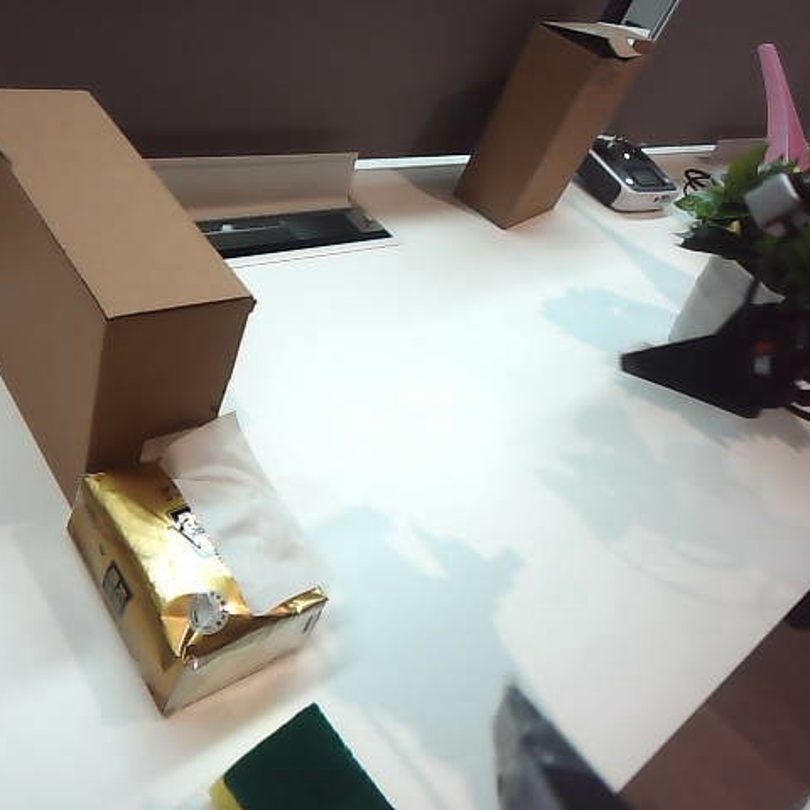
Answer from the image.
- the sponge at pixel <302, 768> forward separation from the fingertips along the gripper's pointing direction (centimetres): 19.6
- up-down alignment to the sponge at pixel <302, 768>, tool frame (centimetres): 28.2 down
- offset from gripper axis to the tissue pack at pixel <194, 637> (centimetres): 5.1 to the left / 22.4 down
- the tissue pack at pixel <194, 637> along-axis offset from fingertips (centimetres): 23.1
